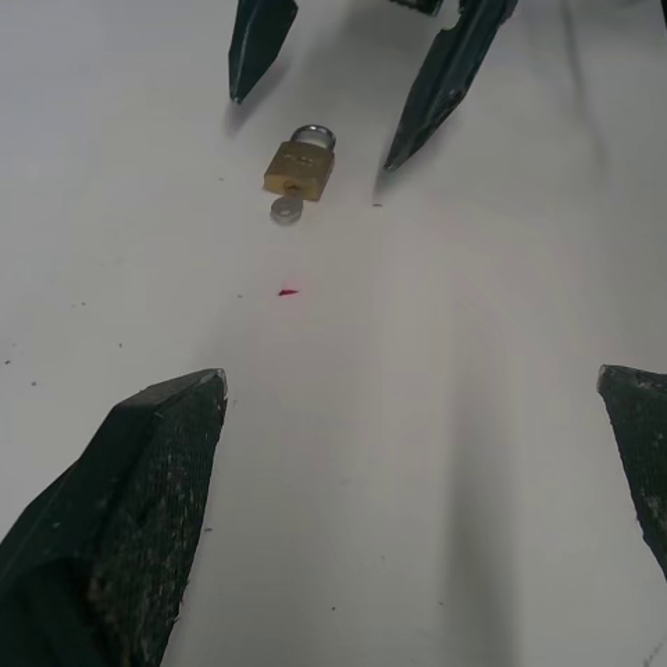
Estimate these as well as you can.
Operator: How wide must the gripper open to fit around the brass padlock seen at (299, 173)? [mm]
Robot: 23 millimeters
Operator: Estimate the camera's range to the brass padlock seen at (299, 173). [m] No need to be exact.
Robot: 0.21 meters
